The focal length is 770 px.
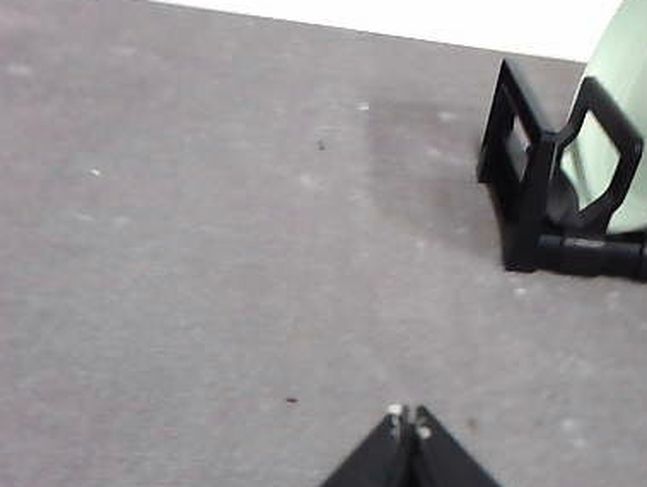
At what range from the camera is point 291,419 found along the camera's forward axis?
29.7 cm

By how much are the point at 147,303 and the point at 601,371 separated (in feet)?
0.68

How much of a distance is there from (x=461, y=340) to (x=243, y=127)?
9.64 inches

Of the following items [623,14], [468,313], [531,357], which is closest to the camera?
[531,357]

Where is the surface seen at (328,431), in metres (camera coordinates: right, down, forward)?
(0.002, 0.072, 0.294)

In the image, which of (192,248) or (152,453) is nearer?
(152,453)

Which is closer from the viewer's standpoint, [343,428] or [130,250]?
[343,428]

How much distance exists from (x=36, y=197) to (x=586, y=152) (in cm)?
31.9

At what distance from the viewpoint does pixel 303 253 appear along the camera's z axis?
40.0cm

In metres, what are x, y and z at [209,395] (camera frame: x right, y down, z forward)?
(-0.044, 0.059, 0.305)

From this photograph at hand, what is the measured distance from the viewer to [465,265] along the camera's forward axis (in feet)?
1.34

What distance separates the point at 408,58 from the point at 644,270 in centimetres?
35.3

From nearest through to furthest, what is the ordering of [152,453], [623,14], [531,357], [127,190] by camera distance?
[152,453] < [531,357] < [127,190] < [623,14]

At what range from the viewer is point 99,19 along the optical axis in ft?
2.23

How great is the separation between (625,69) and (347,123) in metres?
0.19

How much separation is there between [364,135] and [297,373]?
25.6cm

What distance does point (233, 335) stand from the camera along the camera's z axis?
0.34m

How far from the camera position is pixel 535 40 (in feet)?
2.49

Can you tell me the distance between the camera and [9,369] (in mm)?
308

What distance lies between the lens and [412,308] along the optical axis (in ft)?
1.21

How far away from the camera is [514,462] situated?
28.9 centimetres

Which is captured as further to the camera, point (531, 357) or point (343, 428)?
point (531, 357)

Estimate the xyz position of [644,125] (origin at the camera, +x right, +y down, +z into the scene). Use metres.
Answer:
(0.192, -0.071, 0.451)
